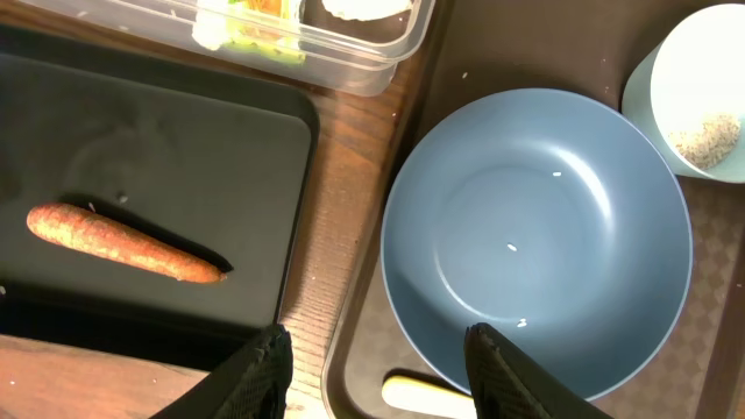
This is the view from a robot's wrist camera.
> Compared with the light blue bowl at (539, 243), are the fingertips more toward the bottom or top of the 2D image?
Bottom
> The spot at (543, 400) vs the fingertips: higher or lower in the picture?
Lower
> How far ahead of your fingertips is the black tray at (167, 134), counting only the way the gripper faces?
20.1 cm
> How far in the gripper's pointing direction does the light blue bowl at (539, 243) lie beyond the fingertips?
17.3 cm
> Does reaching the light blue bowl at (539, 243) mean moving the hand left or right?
Right
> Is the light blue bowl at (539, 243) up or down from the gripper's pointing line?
Down
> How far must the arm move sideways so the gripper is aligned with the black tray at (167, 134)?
15.3 cm left
